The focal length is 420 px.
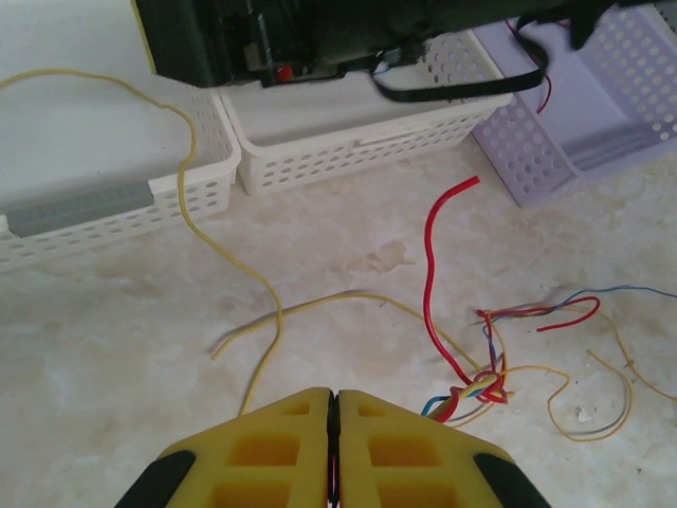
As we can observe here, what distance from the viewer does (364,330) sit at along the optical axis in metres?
0.343

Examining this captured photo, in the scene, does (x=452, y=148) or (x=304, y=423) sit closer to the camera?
(x=304, y=423)

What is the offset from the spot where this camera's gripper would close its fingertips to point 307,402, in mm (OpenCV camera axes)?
(-6, -5, -11)

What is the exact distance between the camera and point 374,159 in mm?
389

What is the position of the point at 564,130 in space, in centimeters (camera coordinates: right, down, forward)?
(27.6, -15.0, 48.9)

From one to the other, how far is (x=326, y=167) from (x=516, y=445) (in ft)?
0.914

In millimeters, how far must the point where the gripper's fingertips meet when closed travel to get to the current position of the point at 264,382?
230

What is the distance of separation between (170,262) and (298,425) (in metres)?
0.286

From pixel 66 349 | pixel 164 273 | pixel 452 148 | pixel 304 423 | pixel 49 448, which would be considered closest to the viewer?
pixel 304 423

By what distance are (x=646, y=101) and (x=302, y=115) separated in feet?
1.393

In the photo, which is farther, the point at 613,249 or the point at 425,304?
the point at 613,249

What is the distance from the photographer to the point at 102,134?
357 millimetres

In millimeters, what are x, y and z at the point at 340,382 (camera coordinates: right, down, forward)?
(7, 97, 322)

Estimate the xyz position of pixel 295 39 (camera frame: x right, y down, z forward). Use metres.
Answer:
(-0.015, -0.092, 0.174)

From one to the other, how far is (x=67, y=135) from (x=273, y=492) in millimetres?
388

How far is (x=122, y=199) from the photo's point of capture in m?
0.256

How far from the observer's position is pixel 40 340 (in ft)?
0.948

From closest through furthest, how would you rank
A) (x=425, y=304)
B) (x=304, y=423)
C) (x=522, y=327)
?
(x=304, y=423) → (x=425, y=304) → (x=522, y=327)

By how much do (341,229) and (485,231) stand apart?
0.481 feet

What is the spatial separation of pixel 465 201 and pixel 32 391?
39.3 centimetres

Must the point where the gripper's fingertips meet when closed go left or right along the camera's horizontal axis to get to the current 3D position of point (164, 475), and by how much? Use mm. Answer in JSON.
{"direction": "left", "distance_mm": 24}

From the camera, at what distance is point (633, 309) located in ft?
1.349

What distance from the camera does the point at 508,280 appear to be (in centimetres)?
39.3

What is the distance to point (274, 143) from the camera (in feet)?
1.287

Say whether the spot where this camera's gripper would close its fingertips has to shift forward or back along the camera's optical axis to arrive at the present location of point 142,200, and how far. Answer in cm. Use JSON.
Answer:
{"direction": "forward", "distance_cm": 17.0}

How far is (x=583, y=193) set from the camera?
45.9cm

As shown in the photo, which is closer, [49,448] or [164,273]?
[49,448]
